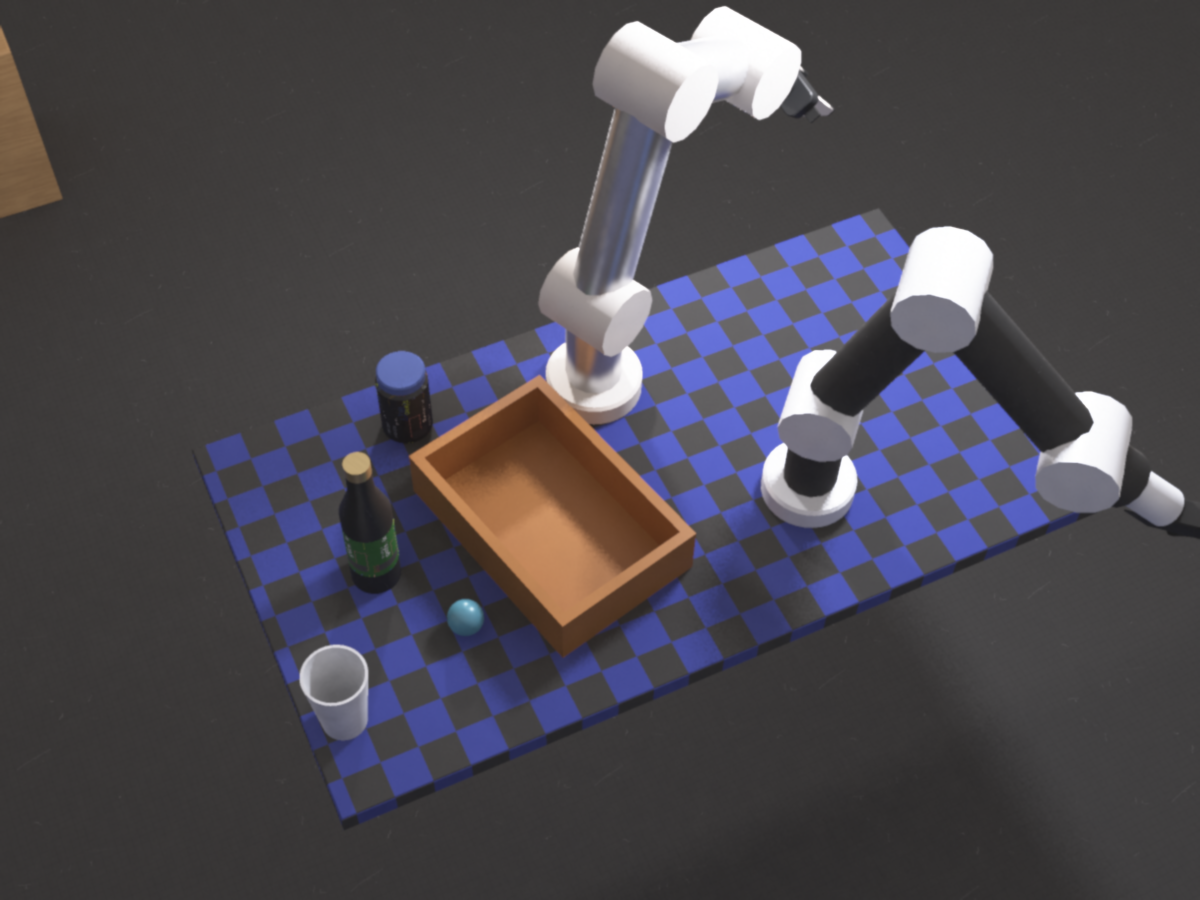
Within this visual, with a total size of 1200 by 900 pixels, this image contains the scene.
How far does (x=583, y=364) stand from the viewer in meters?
2.098

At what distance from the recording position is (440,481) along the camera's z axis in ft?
6.603

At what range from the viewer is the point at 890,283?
2.302 meters

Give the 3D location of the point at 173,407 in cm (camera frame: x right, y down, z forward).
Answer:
(-75.1, -7.5, 296.0)

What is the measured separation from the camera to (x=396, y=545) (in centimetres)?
197.1

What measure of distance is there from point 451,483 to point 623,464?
22.5cm

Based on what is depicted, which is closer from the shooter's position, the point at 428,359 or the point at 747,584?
the point at 747,584

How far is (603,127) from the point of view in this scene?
3376 mm

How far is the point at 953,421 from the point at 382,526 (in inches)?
29.94

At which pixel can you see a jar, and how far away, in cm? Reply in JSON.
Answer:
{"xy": [403, 397], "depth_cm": 205.4}

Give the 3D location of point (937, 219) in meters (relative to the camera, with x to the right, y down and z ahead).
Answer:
(0.651, -0.445, 3.245)

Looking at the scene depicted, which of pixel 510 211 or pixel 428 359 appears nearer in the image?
pixel 428 359

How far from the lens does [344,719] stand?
1844 millimetres

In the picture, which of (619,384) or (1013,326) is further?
(619,384)

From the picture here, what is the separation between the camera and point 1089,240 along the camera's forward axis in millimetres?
3219

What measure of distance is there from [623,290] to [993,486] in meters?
0.533

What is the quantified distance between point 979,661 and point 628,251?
108.8cm

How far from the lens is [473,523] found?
6.493 ft

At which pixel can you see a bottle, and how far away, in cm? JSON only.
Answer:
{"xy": [368, 529], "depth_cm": 189.4}
